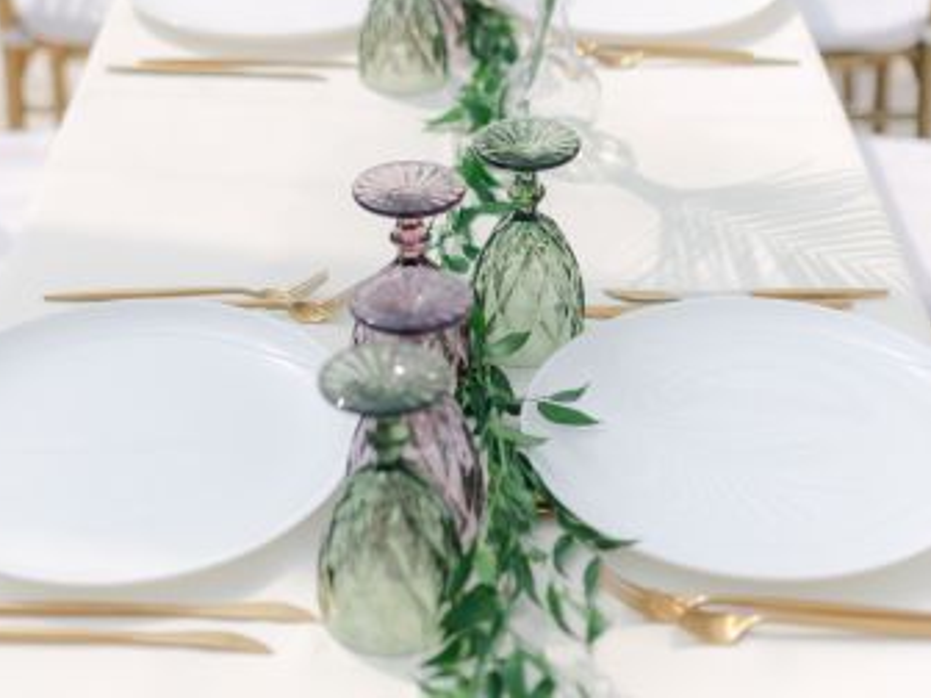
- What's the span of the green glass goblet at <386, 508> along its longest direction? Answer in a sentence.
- In real life, the green glass goblet at <386, 508> is about 0.17 meters long.
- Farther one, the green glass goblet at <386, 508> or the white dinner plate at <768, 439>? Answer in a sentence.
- Ranking the green glass goblet at <386, 508> and the white dinner plate at <768, 439> by depth, the farther comes out as the white dinner plate.
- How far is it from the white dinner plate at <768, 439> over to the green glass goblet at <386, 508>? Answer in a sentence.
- A string stretched from the white dinner plate at <768, 439> to the green glass goblet at <386, 508> would measure 0.34 meters.
